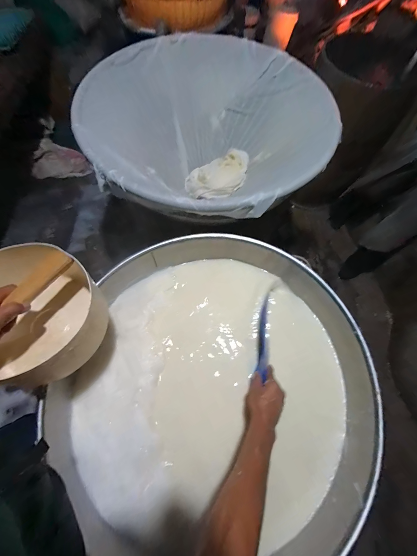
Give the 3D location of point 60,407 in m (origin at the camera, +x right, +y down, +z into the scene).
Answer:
(-0.377, 0.330, 0.585)

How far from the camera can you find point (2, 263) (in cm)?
47.4

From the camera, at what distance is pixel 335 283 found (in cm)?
164.1

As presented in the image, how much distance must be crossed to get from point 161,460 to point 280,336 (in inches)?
20.27

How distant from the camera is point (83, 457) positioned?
0.55m

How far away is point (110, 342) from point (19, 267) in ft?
0.97

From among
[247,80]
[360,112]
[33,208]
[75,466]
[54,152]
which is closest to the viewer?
[75,466]

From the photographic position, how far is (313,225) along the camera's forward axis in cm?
163.4

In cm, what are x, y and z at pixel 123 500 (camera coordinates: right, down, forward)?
(-19.3, 50.6, 52.1)

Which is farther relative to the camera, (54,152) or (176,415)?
(54,152)

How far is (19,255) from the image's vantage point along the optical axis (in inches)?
18.94

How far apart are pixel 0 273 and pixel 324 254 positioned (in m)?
1.74

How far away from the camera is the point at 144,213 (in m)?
1.77

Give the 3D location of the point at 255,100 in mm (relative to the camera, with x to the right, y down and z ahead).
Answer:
(208, -794, 1026)

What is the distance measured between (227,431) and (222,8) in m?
1.83

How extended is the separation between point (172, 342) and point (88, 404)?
27.3cm

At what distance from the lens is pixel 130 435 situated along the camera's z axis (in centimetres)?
59.1

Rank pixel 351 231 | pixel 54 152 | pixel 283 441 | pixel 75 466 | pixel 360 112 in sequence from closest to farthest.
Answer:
pixel 75 466
pixel 283 441
pixel 360 112
pixel 351 231
pixel 54 152

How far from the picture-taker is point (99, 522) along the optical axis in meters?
0.49

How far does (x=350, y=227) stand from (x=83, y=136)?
5.125 ft

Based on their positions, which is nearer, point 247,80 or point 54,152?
point 247,80

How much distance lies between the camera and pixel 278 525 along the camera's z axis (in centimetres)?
53.3

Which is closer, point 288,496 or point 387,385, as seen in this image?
point 288,496
